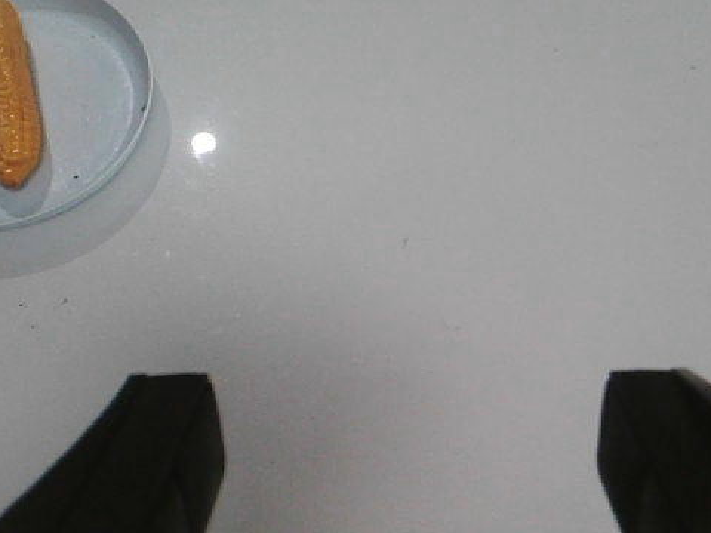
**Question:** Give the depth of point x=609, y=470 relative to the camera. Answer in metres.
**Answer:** It's 0.103 metres away.

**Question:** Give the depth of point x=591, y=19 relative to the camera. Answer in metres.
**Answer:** It's 0.519 metres away.

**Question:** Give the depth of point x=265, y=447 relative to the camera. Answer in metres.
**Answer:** It's 0.402 metres away.

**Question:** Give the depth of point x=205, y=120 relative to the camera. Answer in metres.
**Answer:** It's 0.479 metres away.

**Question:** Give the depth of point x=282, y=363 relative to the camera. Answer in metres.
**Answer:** It's 0.420 metres away.

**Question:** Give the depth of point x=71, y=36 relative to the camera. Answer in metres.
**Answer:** It's 0.501 metres away.

